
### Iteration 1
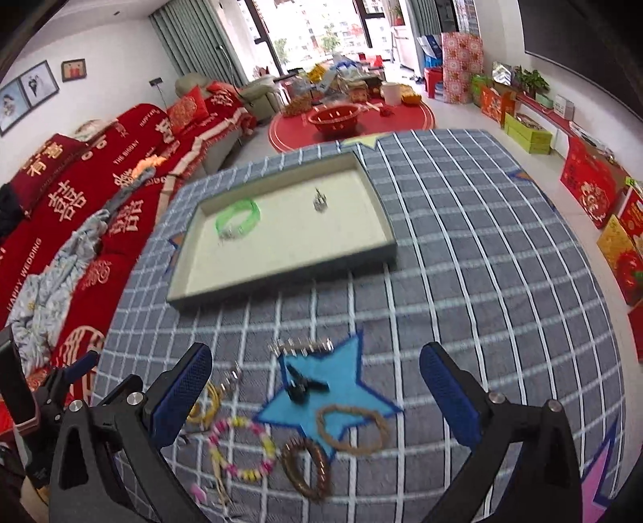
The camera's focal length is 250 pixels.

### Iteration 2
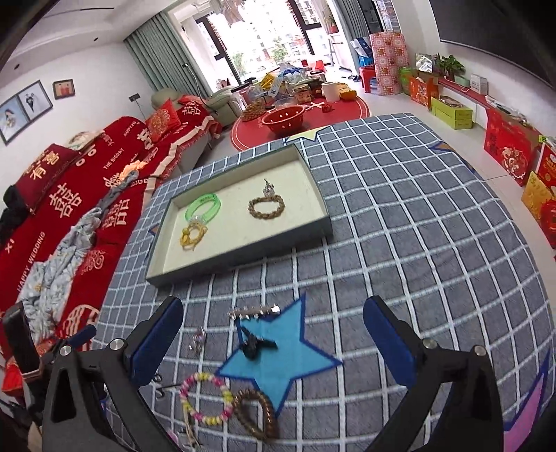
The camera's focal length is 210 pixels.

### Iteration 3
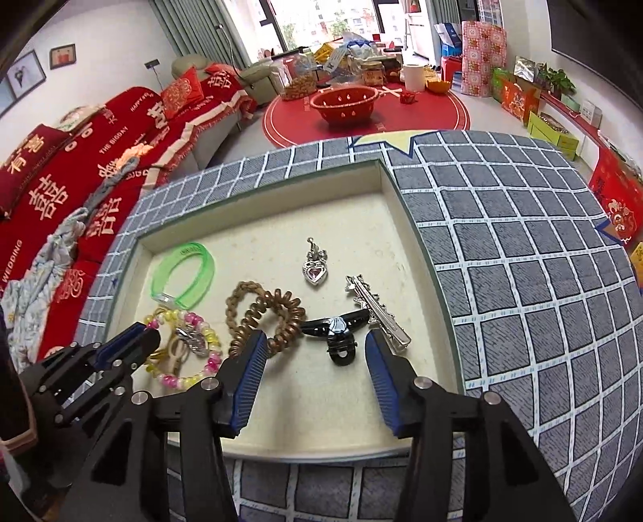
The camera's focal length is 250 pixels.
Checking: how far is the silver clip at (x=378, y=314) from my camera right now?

The camera is 150 mm from the silver clip at (x=378, y=314).

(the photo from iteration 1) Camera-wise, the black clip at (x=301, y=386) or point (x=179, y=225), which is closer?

The black clip at (x=301, y=386), it seems.

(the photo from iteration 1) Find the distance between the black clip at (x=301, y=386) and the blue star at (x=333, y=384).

That's roughly 29 mm.

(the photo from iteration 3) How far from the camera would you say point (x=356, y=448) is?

Roughly 115 mm.

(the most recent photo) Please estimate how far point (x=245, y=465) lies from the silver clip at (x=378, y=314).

Estimated: 136 mm.

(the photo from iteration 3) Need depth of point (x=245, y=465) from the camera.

It's 123 mm away.

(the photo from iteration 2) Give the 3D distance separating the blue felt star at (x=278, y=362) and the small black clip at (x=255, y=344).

My estimate is 29 mm.

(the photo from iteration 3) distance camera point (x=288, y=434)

Depth: 129 mm.

